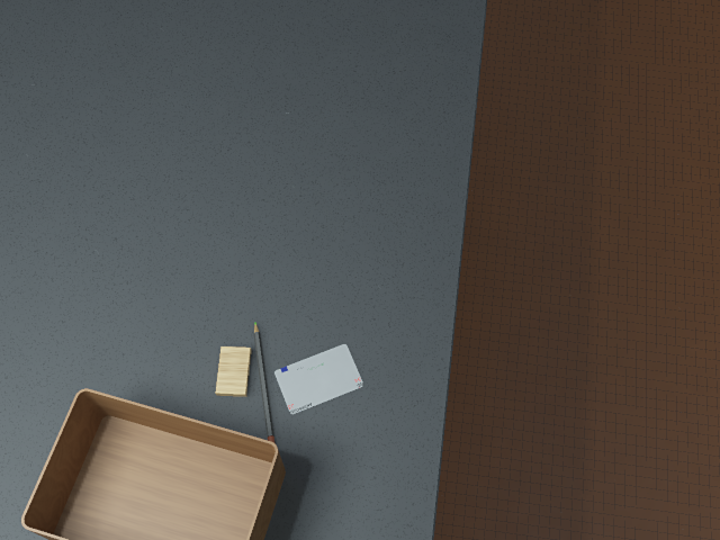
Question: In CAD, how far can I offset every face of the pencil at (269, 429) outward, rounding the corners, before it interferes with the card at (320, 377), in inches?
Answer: Approximately 0.4 in

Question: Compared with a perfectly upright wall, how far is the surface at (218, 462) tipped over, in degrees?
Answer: Approximately 90 deg

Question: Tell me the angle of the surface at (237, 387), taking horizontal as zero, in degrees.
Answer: Approximately 2 deg

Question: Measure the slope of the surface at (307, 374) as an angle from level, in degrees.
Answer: Approximately 0 deg

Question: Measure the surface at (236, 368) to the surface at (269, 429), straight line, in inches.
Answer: Approximately 3.0 in

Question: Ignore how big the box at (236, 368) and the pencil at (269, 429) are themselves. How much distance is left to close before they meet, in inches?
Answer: Approximately 0.2 in

